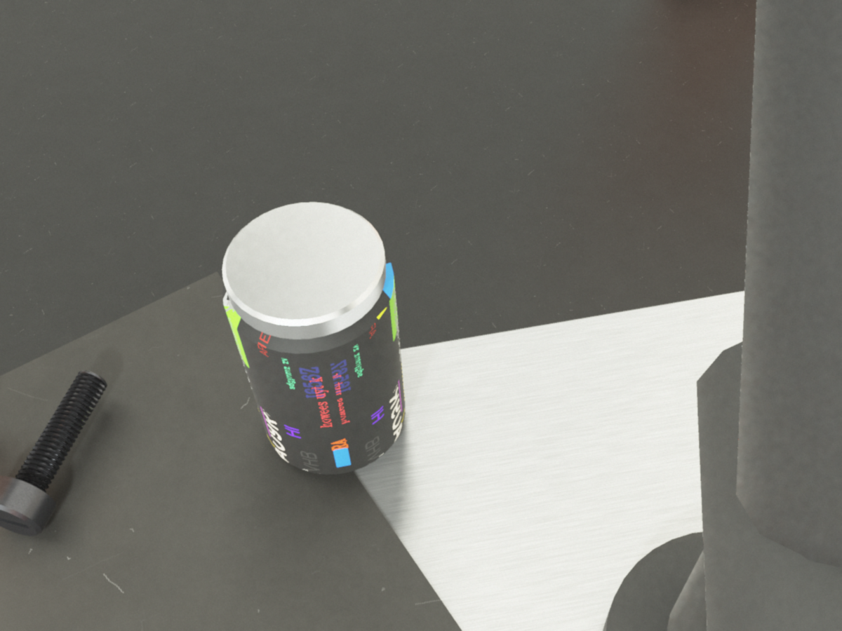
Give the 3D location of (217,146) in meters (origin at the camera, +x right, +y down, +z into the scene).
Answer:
(-0.470, -0.391, 2.125)

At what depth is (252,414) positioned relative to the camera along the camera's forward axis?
58.3cm

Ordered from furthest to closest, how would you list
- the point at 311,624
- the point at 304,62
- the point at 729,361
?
the point at 304,62 > the point at 311,624 > the point at 729,361

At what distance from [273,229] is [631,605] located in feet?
0.868

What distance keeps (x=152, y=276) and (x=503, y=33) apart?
109.4cm

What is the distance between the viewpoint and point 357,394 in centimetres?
49.0

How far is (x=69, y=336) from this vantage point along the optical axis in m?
1.803

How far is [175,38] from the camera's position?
238.1cm

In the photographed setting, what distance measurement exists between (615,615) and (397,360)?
0.577 ft

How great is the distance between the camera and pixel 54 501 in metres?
0.530

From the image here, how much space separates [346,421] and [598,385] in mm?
176

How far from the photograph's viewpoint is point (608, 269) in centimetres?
186.1

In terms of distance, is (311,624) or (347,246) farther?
(311,624)

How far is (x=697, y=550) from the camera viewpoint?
48.4 cm

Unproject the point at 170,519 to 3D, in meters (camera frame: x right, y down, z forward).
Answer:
(-0.147, 0.120, 0.541)

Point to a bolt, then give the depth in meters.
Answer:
(46, 458), 0.538 meters

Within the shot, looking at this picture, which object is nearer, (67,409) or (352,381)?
(352,381)

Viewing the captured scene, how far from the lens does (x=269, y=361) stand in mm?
461
